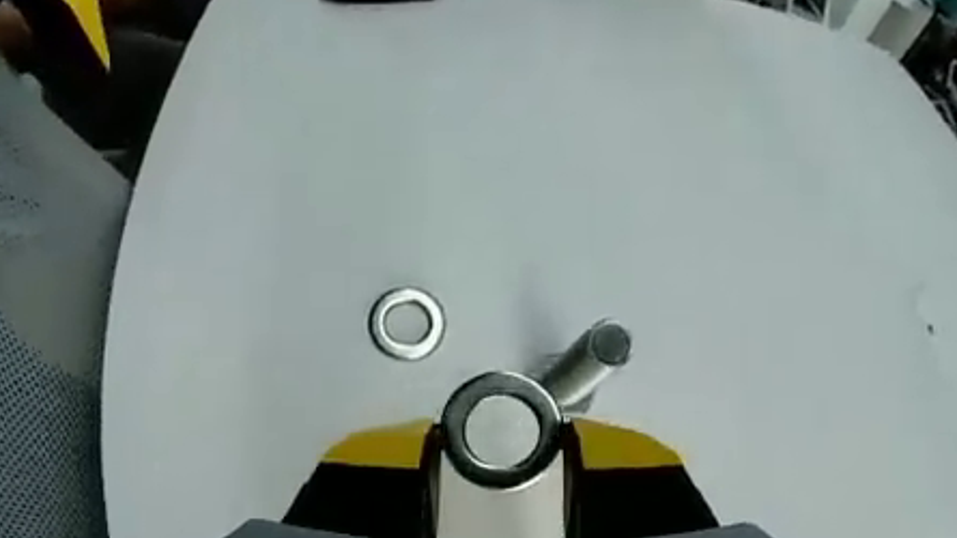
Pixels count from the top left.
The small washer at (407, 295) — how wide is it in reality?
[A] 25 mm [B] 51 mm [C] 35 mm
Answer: C
